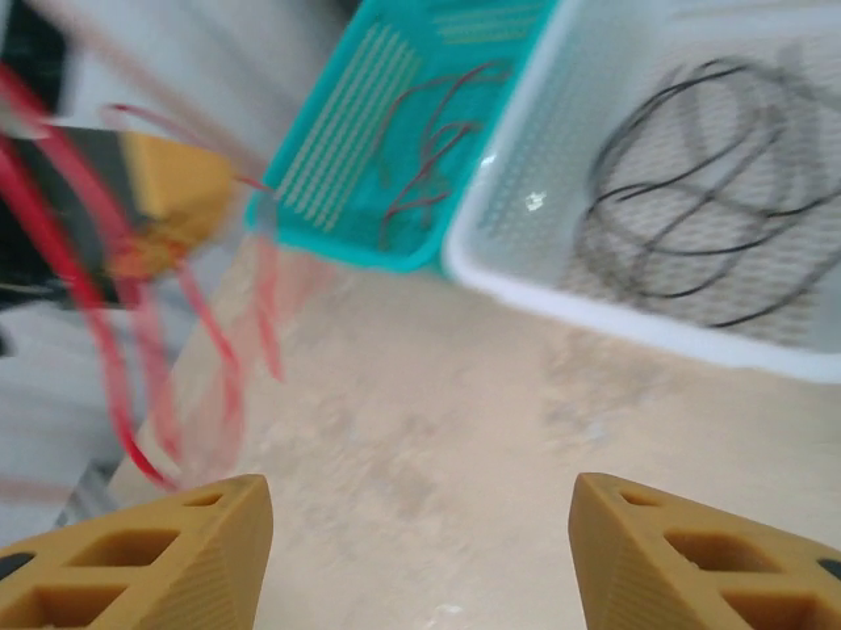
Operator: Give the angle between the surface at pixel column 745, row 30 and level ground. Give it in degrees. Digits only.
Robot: 45
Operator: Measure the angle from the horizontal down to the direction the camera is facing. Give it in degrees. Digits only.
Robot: 51
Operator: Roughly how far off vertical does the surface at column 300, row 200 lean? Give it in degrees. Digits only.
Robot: 10
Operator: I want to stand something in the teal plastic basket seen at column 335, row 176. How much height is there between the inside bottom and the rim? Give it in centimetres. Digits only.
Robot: 10.2
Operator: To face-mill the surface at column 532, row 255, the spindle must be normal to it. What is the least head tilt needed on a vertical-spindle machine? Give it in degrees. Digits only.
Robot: 75
